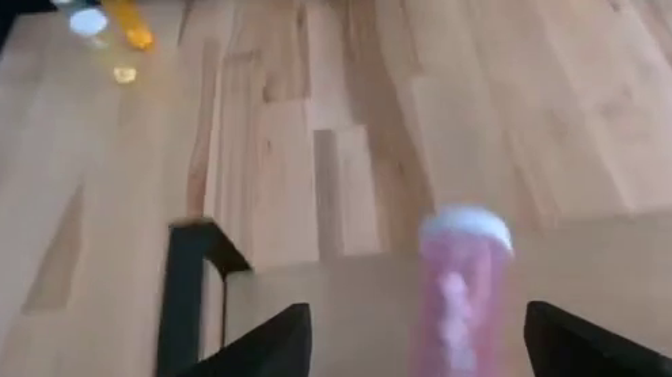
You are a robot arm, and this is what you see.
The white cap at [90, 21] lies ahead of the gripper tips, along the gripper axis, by 310 mm.
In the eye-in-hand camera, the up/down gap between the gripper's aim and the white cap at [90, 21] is 103 mm up.
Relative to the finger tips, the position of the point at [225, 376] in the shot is lower.
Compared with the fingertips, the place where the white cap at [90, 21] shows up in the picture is higher.
